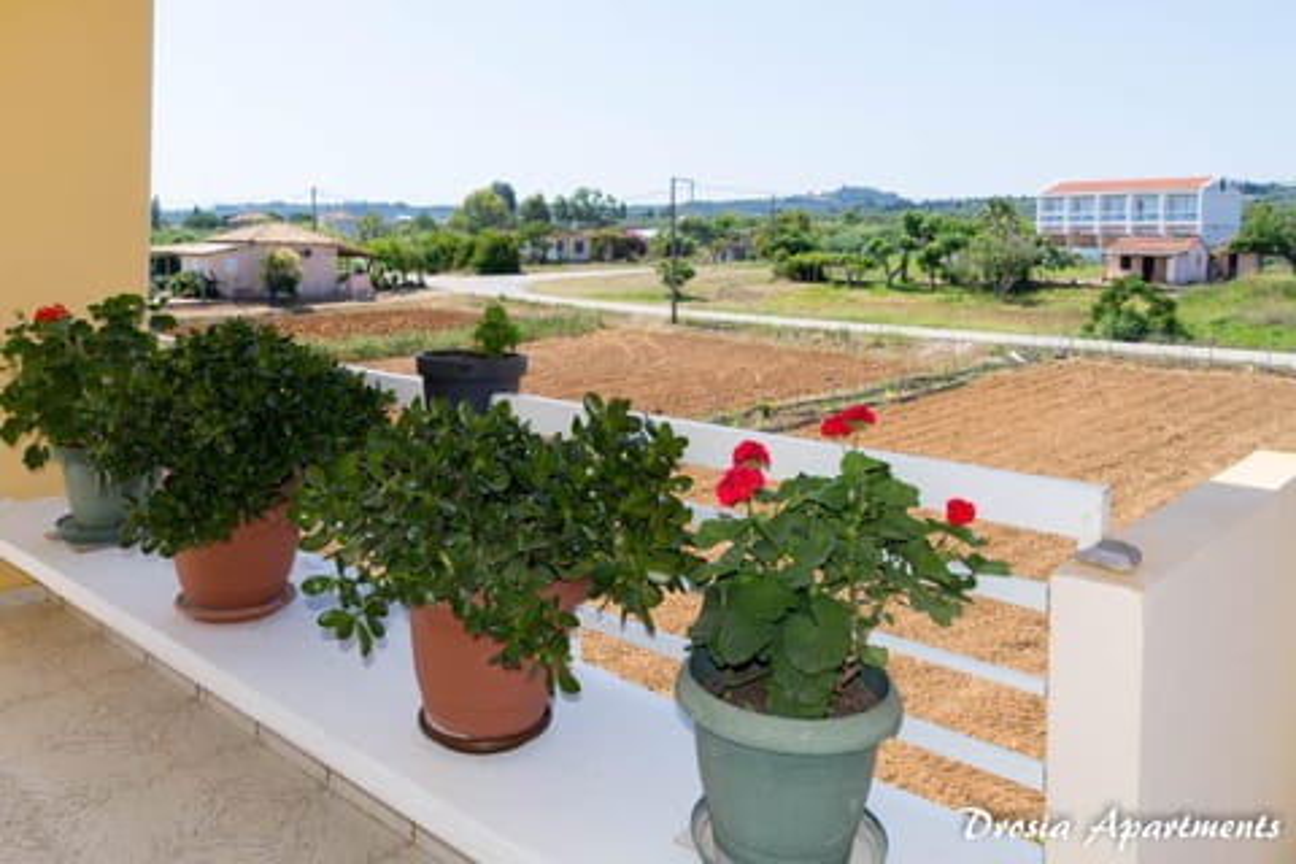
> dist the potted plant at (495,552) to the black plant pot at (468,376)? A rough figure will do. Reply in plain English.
The distance is about 0.9 m.
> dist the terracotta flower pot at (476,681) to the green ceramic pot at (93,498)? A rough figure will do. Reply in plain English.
The distance is about 1.5 m.
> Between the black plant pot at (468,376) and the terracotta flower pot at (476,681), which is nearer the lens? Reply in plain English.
The terracotta flower pot is closer to the camera.
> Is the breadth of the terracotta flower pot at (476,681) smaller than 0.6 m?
yep
